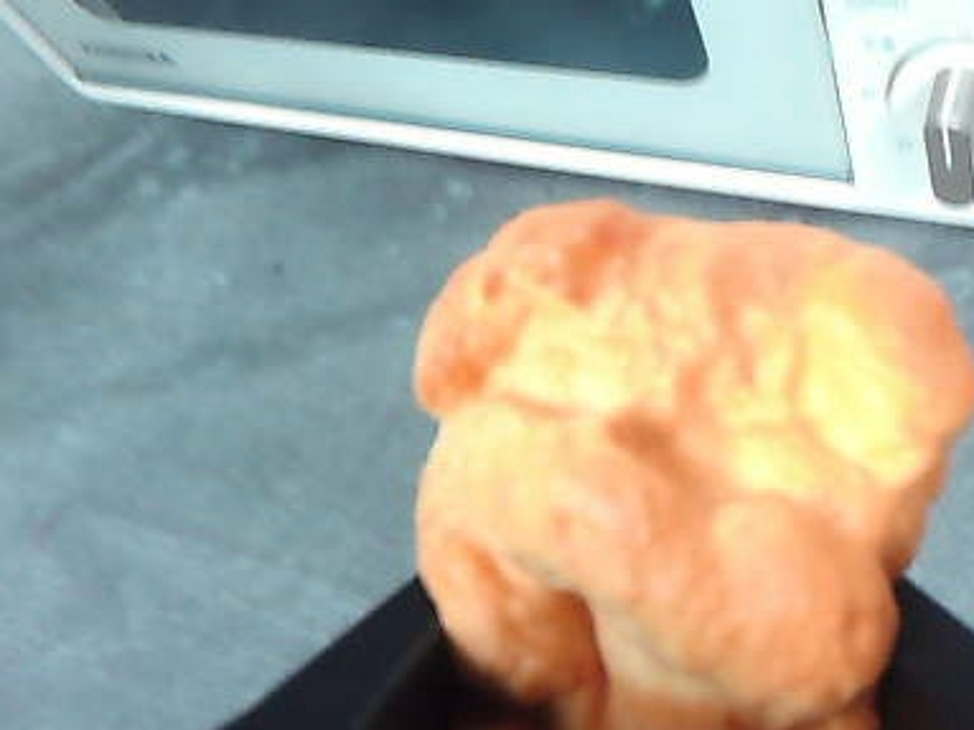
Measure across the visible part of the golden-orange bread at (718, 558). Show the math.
Real span ≈ 4.1 cm
Edge pixels: (418, 558), (911, 558)
Apparent span = 911 - 418 = 493 px
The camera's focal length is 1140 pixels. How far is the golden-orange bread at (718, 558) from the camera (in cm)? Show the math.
Depth = focal length × real span / apparent span = 1140 × 4.1 / 493 = 9.5 cm
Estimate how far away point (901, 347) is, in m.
0.09
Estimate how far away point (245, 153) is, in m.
0.43
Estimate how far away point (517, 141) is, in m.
0.36
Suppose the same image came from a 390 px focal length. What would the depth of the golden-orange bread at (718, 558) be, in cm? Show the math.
Depth = focal length × real span / apparent span = 390 × 4.1 / 493 = 3.2 cm
